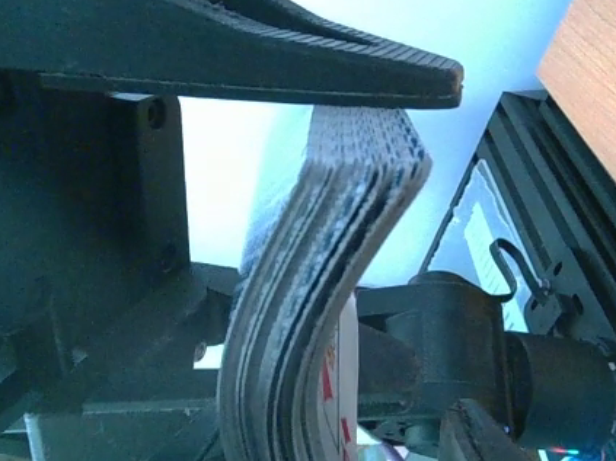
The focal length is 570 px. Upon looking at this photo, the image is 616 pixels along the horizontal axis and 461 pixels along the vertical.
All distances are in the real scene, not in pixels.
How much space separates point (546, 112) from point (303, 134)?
0.45m

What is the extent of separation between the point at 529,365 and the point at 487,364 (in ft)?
0.12

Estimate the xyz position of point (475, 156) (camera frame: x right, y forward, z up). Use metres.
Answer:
(0.169, 0.565, 0.075)

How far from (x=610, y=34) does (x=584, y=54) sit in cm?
2.8

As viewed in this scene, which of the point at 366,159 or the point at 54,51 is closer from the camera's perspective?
the point at 366,159

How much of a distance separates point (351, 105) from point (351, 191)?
0.102 ft

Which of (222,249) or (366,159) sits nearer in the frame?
(366,159)

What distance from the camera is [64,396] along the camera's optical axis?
11.7cm

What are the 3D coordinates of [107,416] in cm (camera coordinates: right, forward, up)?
(-3.9, 11.5, -3.7)

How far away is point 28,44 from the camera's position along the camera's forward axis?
86 mm

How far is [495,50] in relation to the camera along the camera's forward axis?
1.630ft

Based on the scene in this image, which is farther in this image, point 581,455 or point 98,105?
point 581,455

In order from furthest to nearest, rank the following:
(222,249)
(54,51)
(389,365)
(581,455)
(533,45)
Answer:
1. (222,249)
2. (533,45)
3. (581,455)
4. (389,365)
5. (54,51)

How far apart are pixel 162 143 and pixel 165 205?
0.02 metres

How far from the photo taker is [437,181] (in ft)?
1.95

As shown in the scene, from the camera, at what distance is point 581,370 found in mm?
291

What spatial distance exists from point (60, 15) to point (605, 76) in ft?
1.22

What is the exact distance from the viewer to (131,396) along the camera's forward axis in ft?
0.38

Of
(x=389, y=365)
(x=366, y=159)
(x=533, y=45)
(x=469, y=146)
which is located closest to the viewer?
(x=366, y=159)

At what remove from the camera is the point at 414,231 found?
0.64 metres

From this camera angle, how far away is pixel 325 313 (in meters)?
0.07

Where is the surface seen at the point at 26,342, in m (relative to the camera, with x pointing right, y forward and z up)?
(-0.057, 0.119, -0.023)

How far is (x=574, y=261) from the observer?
35.9 cm
